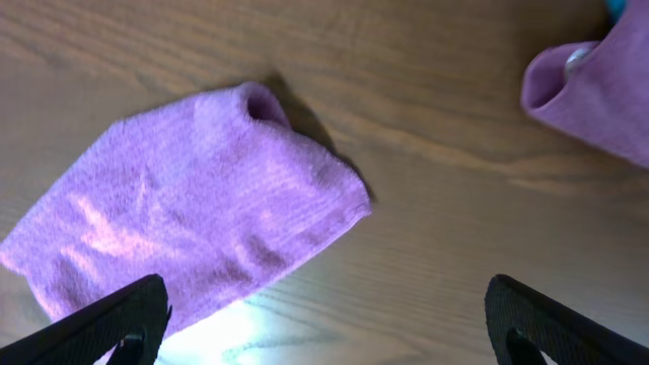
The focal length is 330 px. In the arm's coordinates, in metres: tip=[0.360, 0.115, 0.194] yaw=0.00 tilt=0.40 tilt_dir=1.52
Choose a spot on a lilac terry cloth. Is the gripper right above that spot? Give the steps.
Lilac terry cloth: at (204, 198)
Where the gripper would land: (317, 214)
Gap right in the picture ≈ -0.091 m
Gap up in the picture ≈ 0.015 m
Picture right, in the arm's axes = (cos(yaw), sin(yaw)) = (cos(0.00), sin(0.00)) = (1.000, 0.000)
Picture up, in the arm's axes = (-sin(yaw), cos(yaw)) = (0.000, 1.000)
Move = gap right × picture right + gap up × picture up = -0.091 × (1.000, 0.000) + 0.015 × (0.000, 1.000) = (-0.091, 0.015) m
Goal = tip + move = (0.360, 0.115) + (-0.091, 0.015) = (0.269, 0.130) m
Distance to move = √((-0.091)² + 0.015²) = 0.092 m
Lined up (within 0.02 m)? 0.092 ≥ 0.02, so no
